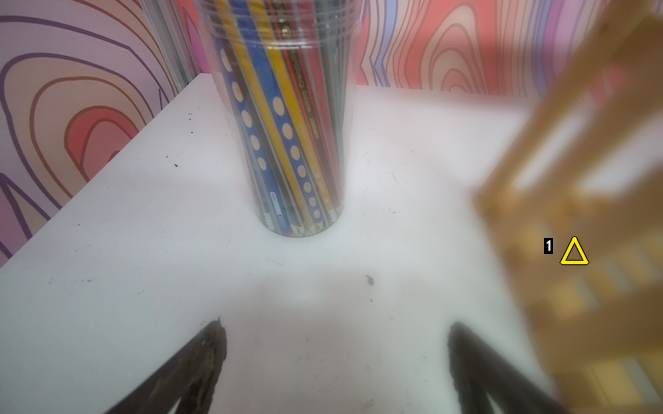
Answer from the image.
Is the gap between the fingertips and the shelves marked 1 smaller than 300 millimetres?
Yep.

